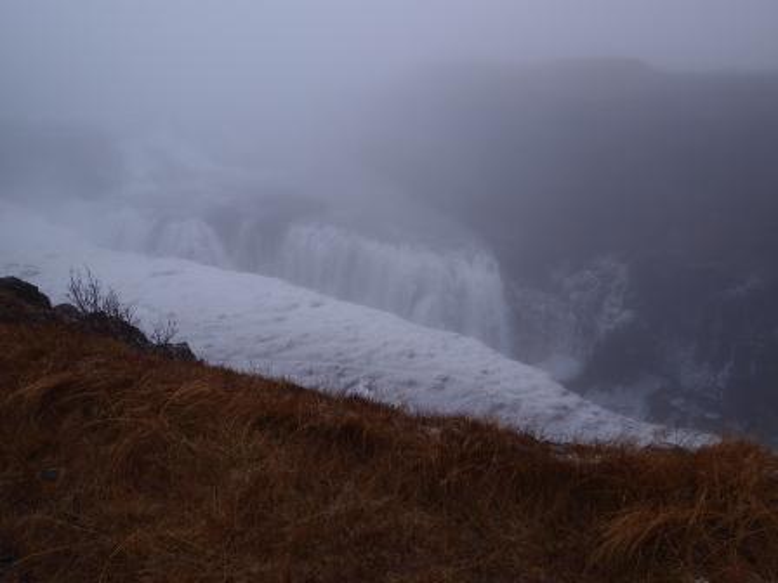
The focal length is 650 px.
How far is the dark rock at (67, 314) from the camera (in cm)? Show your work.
Edges: (56, 304), (79, 322)
Actual size ≈ 39.1 cm
Apparent size = √((79 - 56)² + (322 - 304)²) = 29 px
Depth = focal length · actual size / apparent size = 650 · 39.1 / 29 = 876.4 cm
